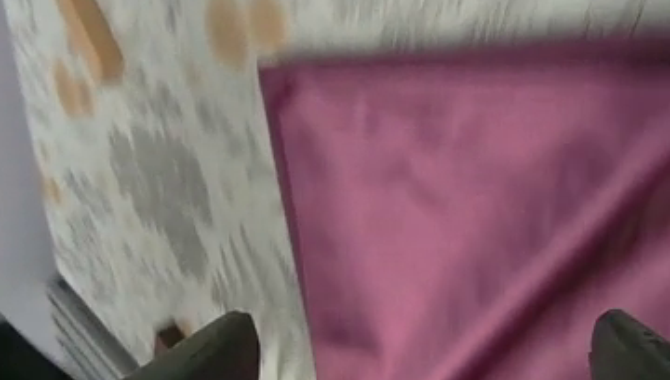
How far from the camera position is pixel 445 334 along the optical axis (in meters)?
0.33

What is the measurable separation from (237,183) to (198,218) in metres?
0.07

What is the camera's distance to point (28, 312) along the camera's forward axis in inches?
34.99

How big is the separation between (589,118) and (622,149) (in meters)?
0.02

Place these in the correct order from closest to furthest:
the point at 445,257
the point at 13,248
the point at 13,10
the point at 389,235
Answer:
the point at 445,257 < the point at 389,235 < the point at 13,10 < the point at 13,248

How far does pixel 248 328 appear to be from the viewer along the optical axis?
14.0cm

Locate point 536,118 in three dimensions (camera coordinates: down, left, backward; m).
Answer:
(-0.023, -0.066, -0.259)

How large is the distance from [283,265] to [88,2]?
0.772ft

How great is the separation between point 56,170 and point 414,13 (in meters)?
0.52

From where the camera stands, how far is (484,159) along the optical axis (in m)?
0.28

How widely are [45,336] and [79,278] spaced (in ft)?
0.57

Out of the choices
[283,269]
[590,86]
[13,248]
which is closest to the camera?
[590,86]

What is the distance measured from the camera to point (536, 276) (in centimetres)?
26.8

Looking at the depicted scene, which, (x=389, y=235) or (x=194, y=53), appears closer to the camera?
(x=389, y=235)

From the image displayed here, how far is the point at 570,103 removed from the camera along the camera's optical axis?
0.803 feet

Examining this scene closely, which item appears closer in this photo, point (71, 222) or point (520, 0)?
point (520, 0)

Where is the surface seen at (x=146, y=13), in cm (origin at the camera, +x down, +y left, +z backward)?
(-10.1, 10.8, -48.8)

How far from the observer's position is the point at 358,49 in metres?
0.33

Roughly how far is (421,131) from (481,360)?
9.2 centimetres

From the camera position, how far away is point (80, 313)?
0.81 metres

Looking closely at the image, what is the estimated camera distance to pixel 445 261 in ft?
1.03

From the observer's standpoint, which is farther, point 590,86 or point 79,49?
point 79,49

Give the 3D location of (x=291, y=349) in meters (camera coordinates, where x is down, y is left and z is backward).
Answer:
(0.090, 0.023, -0.454)
